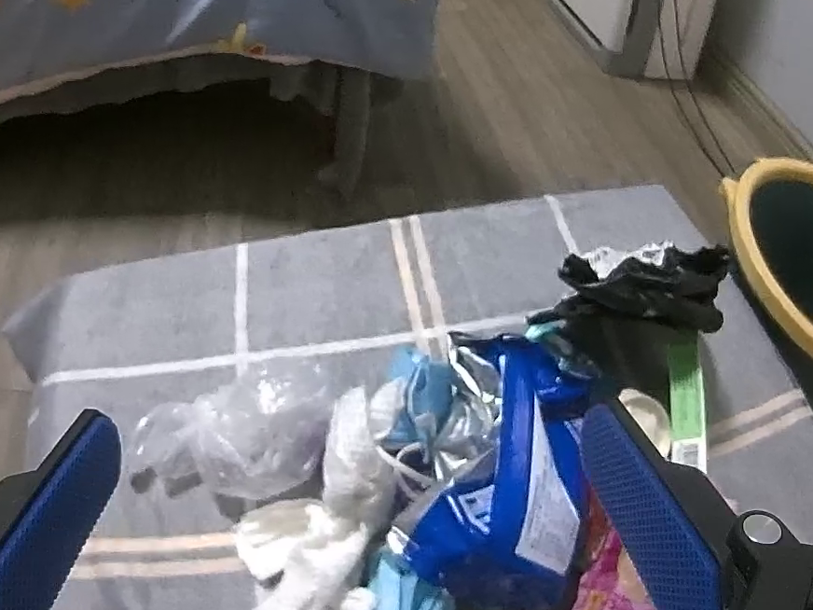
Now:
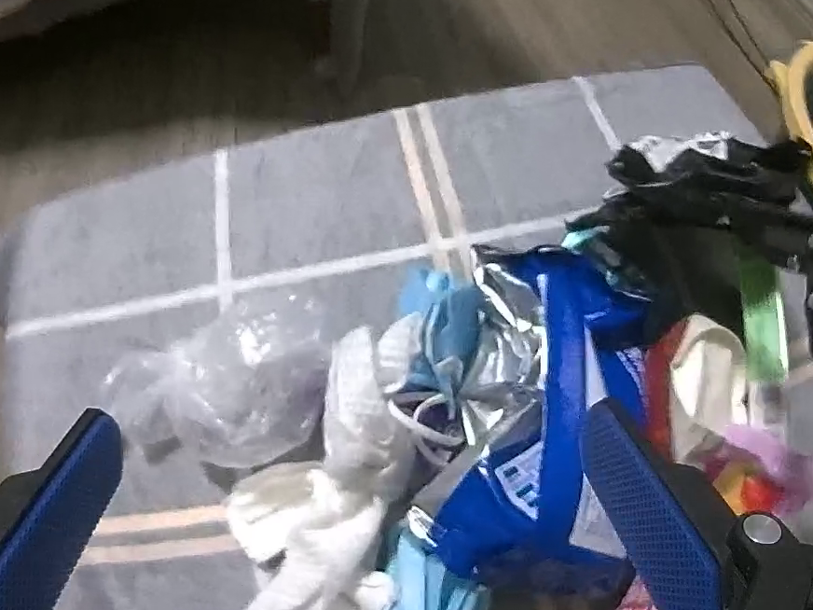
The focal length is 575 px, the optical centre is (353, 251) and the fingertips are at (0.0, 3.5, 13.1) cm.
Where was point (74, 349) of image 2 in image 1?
[107, 398]
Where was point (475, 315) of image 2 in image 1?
[448, 387]
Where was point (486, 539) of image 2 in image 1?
[451, 551]
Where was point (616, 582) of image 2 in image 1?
[558, 599]
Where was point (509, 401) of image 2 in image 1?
[472, 452]
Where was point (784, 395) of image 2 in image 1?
[702, 452]
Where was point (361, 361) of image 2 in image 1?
[357, 412]
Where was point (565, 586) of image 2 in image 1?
[516, 601]
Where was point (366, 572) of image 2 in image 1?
[351, 587]
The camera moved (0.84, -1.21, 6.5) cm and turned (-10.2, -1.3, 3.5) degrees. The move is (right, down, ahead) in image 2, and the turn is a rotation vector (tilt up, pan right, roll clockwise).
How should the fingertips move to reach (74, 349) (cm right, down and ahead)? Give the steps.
In image 1: (107, 398)
Lens distortion: too large to triangulate
Depth ≈ 28.8 cm
Right of the camera ≈ -15.4 cm
Down from the camera ≈ 5.4 cm
Offset = (right, down, depth) - fingertips = (-15.4, 5.4, 28.8) - (0.0, 3.5, 13.1) = (-15.4, 1.9, 15.7) cm
Would the fingertips close on that exact spot? no
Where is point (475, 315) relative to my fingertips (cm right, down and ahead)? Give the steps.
In image 1: (448, 387)
Lens distortion: too large to triangulate
Depth ≈ 24.6 cm
Right of the camera = (x - centre x) · depth / focal length = (475 - 353) · 24.6 / 575 = 5.2 cm
Down from the camera = (y - centre y) · depth / focal length = (315 - 251) · 24.6 / 575 = 2.7 cm
Offset = (right, down, depth) - fingertips = (5.2, 2.7, 24.6) - (0.0, 3.5, 13.1) = (5.2, -0.8, 11.5) cm
Would the fingertips close on that exact spot? no
